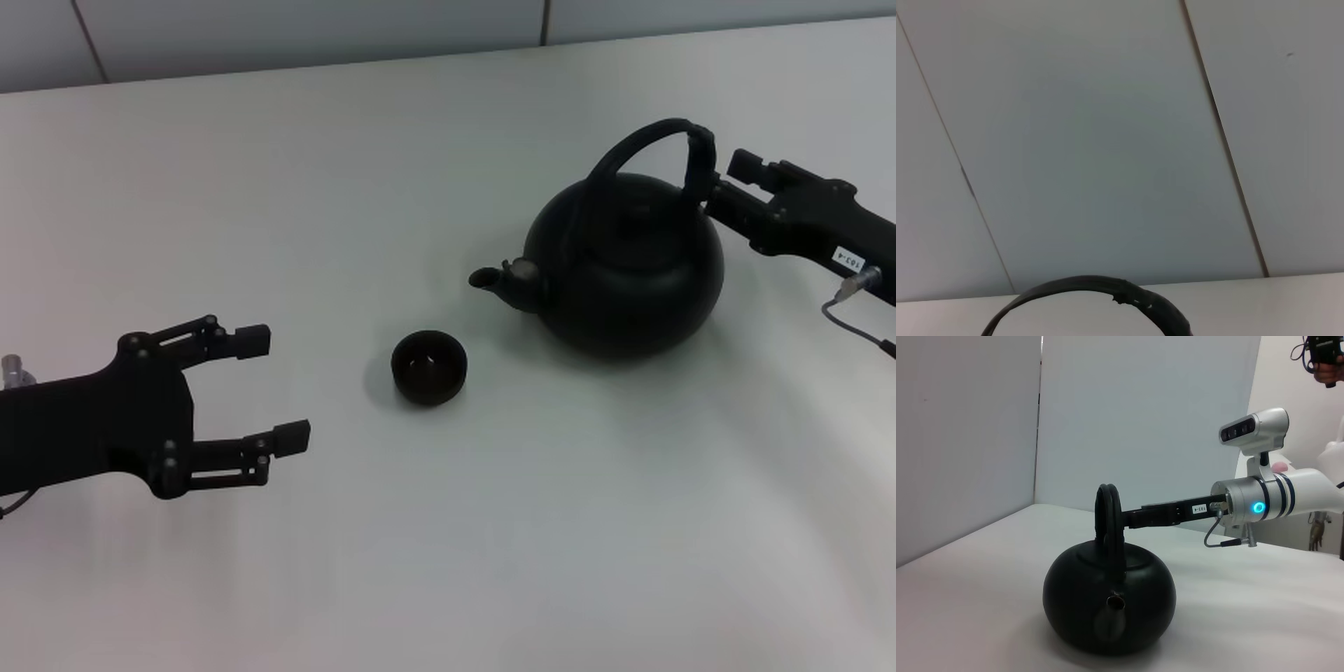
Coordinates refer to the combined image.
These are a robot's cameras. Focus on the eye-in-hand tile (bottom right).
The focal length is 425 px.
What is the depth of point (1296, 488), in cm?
48.3
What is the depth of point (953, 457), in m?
0.612
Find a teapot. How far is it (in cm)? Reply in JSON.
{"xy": [1106, 595], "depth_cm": 36.0}
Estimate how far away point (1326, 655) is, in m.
0.441
